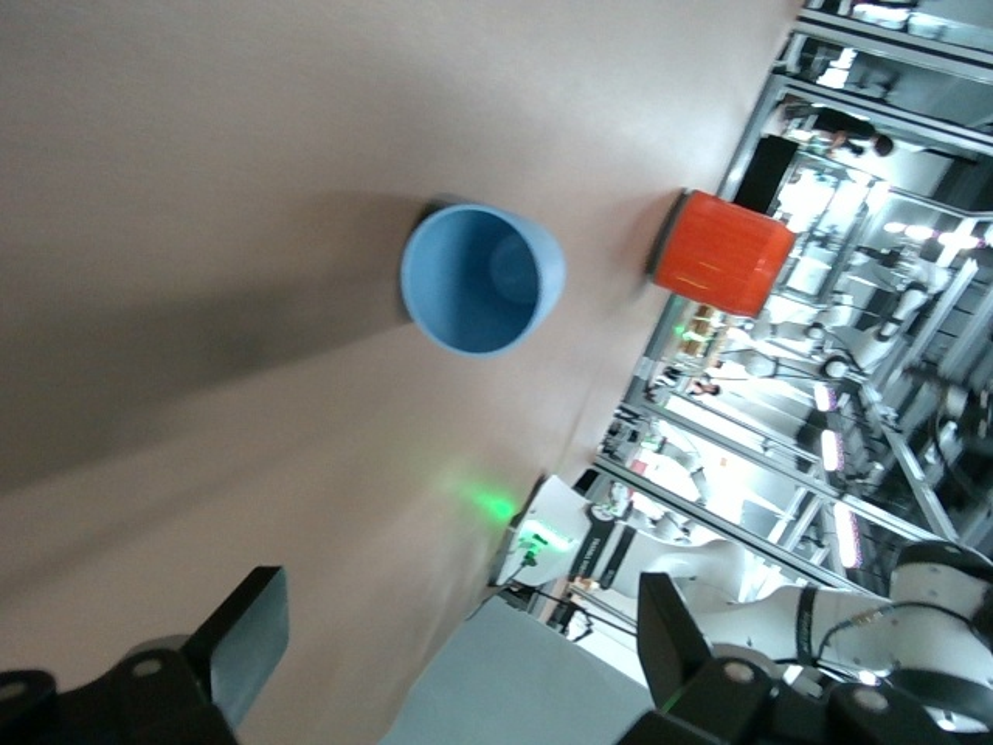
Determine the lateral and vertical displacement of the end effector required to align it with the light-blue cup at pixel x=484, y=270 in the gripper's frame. Left by 0.1 centimetres and up by 11.2 centimetres.
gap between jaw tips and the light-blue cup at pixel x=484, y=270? 26.5 centimetres.
